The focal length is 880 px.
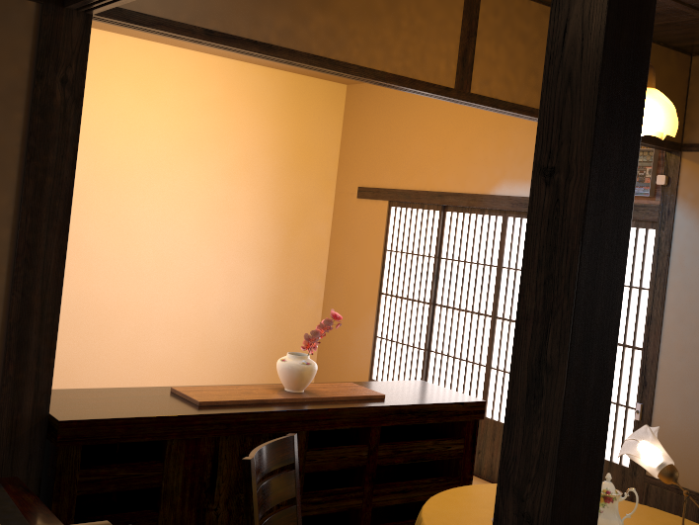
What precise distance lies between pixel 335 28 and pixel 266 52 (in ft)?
1.26

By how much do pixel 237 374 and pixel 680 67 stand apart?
447 centimetres

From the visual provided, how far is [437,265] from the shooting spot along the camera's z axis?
23.5ft

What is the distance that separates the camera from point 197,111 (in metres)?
7.31

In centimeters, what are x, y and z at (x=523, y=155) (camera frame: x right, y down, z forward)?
(128, -78, 645)

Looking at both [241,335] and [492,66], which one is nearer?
[492,66]

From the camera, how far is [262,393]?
3915mm

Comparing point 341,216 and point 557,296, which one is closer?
point 557,296

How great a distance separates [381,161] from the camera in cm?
774

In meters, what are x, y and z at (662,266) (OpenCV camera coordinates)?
(1.94, 0.02, 5.50)

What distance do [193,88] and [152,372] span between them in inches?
94.6

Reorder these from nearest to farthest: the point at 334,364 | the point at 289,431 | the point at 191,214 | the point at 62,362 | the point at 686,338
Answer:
the point at 289,431 < the point at 686,338 < the point at 62,362 < the point at 191,214 < the point at 334,364

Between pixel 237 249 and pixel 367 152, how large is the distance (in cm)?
147

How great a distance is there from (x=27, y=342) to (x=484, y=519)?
6.12 ft

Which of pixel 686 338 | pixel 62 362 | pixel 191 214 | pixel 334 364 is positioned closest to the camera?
pixel 686 338

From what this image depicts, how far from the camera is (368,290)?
7787 millimetres

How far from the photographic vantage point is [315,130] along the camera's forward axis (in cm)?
806

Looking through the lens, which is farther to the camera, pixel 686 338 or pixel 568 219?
pixel 686 338

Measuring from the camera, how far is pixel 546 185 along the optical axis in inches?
50.9

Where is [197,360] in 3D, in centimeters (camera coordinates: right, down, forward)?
(-131, 84, 758)

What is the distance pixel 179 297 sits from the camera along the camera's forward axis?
24.3 ft

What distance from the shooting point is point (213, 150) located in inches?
293

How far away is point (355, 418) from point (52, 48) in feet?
6.66
